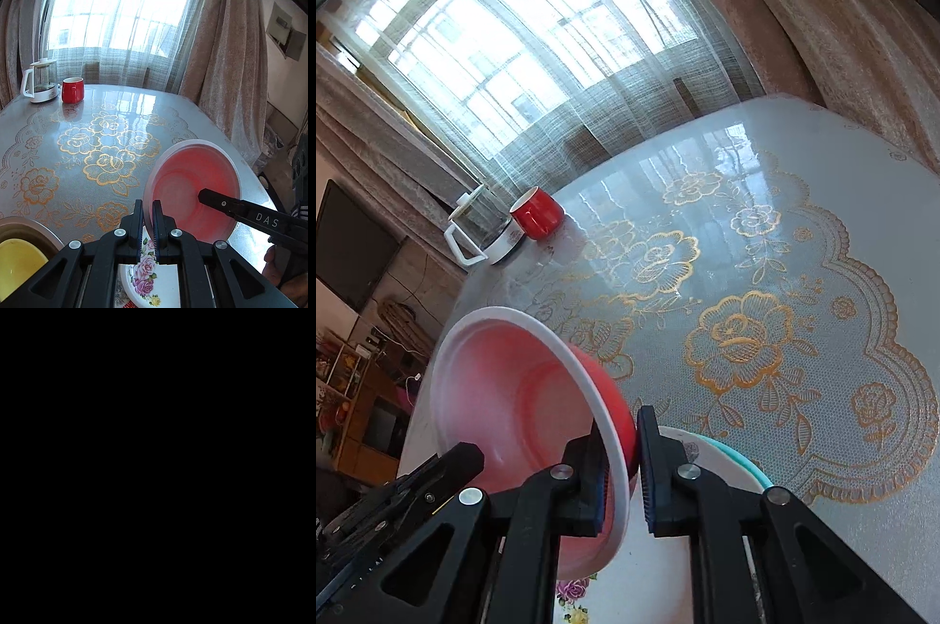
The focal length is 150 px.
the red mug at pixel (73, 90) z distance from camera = 0.413 meters
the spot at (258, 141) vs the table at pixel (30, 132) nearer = the table at pixel (30, 132)
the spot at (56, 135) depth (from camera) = 0.315 meters
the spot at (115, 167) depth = 0.293 meters
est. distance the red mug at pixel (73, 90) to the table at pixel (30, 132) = 0.210 meters
